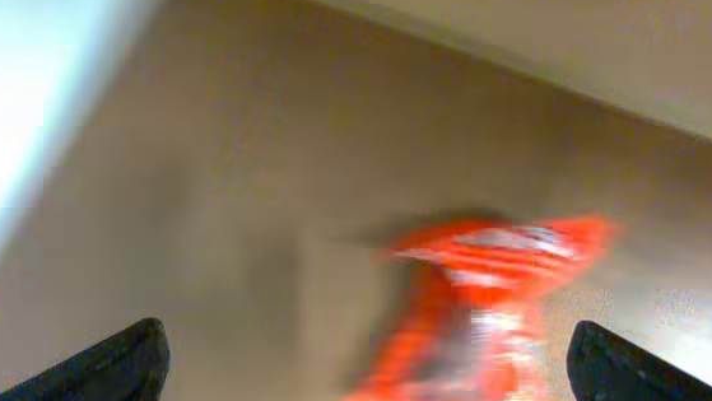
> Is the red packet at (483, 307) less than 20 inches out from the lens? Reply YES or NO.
YES
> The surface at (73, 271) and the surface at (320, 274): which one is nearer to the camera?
surface at (320, 274)
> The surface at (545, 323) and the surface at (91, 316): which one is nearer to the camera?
surface at (545, 323)
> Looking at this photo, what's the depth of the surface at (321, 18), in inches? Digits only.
12.0
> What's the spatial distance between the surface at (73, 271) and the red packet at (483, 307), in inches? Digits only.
11.7
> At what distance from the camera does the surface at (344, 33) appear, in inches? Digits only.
11.8
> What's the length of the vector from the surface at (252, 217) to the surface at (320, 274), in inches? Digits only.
2.5
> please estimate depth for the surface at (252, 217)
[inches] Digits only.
11.3
